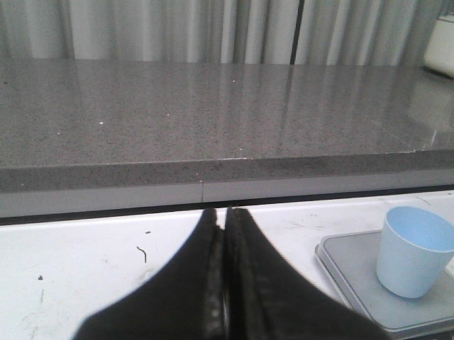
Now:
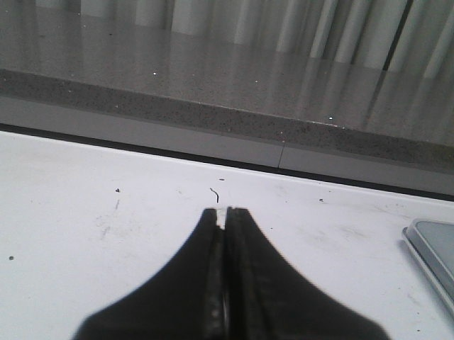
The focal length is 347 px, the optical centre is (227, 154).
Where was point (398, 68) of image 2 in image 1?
[304, 59]
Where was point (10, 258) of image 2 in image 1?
out of view
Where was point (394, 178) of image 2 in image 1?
[306, 189]
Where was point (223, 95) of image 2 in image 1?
[133, 145]
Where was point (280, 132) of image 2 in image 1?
[196, 174]
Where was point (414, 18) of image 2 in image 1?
[309, 12]
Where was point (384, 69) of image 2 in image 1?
[291, 64]
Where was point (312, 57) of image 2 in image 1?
[223, 63]
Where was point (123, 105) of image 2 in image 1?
[29, 182]
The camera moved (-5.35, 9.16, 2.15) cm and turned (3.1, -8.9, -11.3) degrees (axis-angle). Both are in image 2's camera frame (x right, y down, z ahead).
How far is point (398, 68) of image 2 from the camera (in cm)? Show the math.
Match in image 1: (304, 59)
Lens distortion: small
With the camera's turn undone = (304, 59) rotated by (-3.1, 8.9, 11.3) degrees = (378, 97)
Parallax in y = 97 - 68 = 29 px
Pixels from centre = 97 - 154 = -57 px
Depth = (focal length * move down - pixels from centre * move ahead) / parallax = (347 * 9.16 - (-57) * 2.15) / 29 = (3178.52 - (-122.55)) / 29 = 3301.07 / 29 = 113.8 cm
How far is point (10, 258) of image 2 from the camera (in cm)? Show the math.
Match in image 1: out of view, so can't triangulate
Depth by eye: about 32.0 cm
